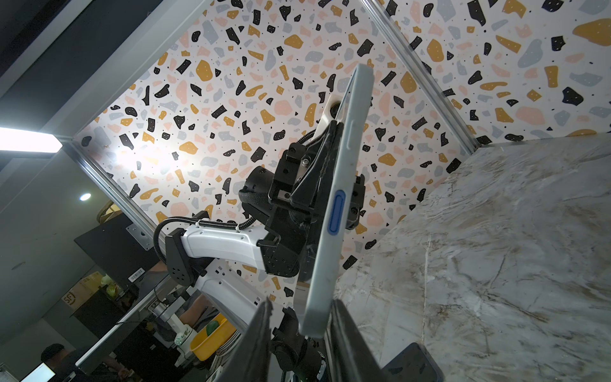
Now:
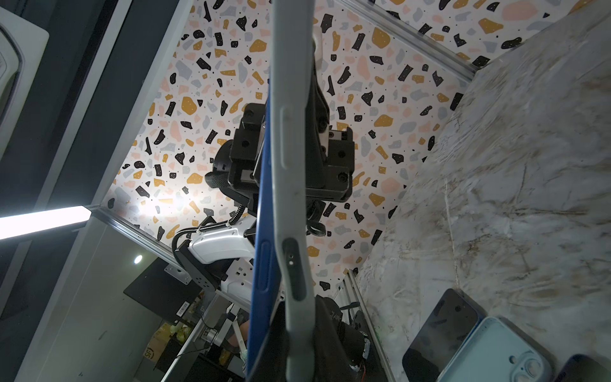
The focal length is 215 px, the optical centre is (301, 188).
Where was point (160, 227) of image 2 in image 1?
[136, 185]
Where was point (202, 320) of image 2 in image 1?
[154, 292]
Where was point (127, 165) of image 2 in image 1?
[117, 107]
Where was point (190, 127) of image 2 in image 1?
[199, 94]
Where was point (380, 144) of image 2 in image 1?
[378, 178]
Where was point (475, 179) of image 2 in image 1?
[458, 249]
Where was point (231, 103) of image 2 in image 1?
[249, 86]
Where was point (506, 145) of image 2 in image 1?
[491, 231]
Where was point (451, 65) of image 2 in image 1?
[458, 132]
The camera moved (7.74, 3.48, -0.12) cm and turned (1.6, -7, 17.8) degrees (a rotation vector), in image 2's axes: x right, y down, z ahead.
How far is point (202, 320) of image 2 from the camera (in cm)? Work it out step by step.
Same point in image 1: (154, 292)
Lens distortion: small, but non-square pixels can throw off triangulation
Depth by eye ≈ 82.6 cm
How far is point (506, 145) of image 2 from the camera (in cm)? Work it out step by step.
Same point in image 1: (491, 231)
Lens distortion: small
With the camera's turn undone = (491, 231) rotated by (-1.6, 7, -17.8) degrees = (550, 170)
Shift in x = 550 − 506 = 44 px
Pixels from centre = 550 − 301 = 249 px
Depth = (focal length × move right − pixels from centre × move ahead) / shift = (215 × 7.74 − 249 × (-0.12)) / 44 = (1664.1 − (-29.88)) / 44 = 1693.98 / 44 = 38.5 cm
